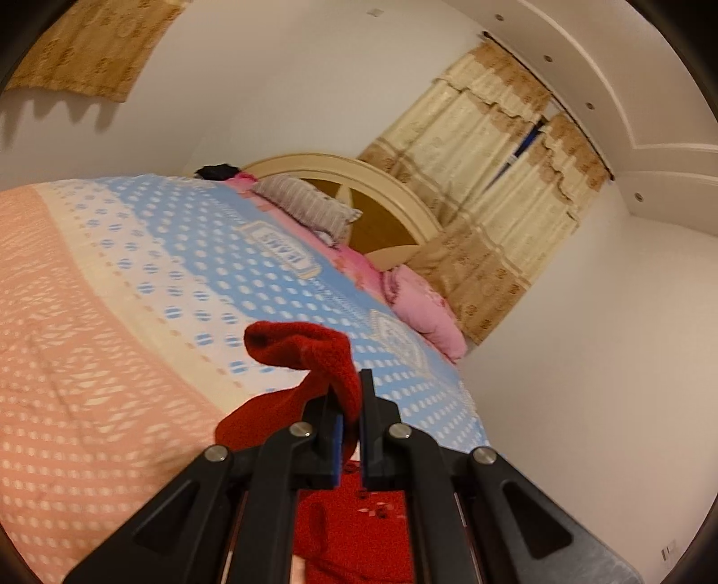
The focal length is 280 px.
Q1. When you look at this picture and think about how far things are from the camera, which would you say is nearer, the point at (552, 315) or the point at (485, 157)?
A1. The point at (485, 157)

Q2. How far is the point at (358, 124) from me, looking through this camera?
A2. Approx. 150 cm

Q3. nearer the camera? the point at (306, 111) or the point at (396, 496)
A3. The point at (396, 496)

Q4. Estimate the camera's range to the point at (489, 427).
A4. Approx. 185 cm

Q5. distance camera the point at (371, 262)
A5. Approx. 176 cm

